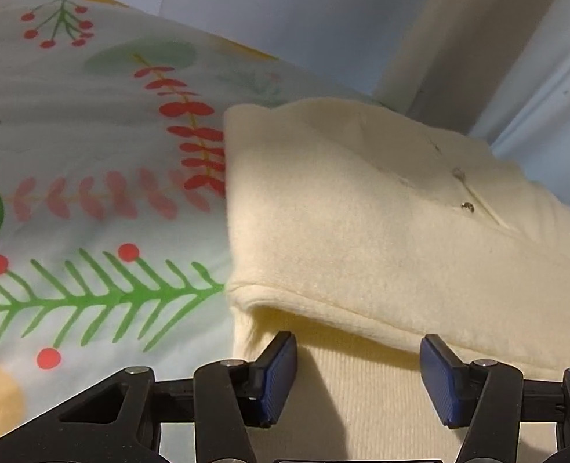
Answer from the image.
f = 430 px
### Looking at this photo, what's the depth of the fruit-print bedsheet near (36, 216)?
The fruit-print bedsheet near (36, 216) sits about 17.4 centimeters away.

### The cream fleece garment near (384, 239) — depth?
The cream fleece garment near (384, 239) sits about 19.1 centimeters away.

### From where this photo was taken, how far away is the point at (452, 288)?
Estimated at 18.5 centimeters.

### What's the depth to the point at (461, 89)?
I'd estimate 35.5 centimeters.

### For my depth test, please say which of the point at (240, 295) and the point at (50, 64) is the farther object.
That's the point at (50, 64).

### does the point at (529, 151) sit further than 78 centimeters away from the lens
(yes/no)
No

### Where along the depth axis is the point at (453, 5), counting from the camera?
Looks like 29.3 centimeters.

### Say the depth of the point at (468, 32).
That's 31.7 centimeters.

